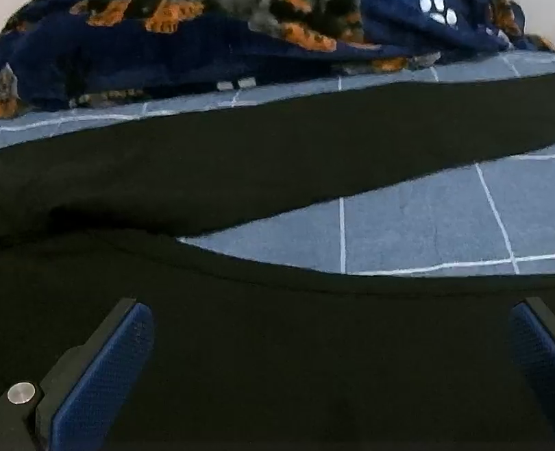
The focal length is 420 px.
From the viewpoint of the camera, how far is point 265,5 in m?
0.447

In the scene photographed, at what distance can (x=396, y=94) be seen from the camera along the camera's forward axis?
446mm

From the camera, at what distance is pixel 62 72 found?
0.501m

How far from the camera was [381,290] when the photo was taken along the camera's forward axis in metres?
0.259

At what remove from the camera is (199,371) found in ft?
0.767

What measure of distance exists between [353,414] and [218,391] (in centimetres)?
7.5

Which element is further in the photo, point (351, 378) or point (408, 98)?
point (408, 98)

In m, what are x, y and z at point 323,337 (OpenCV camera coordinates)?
(0.026, 0.066, 0.241)

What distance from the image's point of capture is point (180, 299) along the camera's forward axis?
273 mm

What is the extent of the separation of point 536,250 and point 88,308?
1.063ft

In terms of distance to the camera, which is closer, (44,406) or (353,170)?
(44,406)

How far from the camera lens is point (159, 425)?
0.689ft

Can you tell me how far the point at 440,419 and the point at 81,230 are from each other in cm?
29.3

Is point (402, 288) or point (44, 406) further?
point (402, 288)

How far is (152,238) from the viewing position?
1.021 feet

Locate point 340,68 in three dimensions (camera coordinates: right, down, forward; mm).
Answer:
(76, -193, 490)

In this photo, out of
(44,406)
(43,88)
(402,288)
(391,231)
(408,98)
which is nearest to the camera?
(44,406)

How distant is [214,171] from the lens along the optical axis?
1.230ft

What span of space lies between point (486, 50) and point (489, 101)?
5.76 inches

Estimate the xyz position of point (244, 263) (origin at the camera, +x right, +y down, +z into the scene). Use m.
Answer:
(-0.023, 0.026, 0.288)

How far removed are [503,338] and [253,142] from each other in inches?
11.19

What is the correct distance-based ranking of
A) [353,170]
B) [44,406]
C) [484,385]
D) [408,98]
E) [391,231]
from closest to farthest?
[44,406] → [484,385] → [391,231] → [353,170] → [408,98]

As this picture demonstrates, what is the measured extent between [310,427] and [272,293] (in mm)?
92
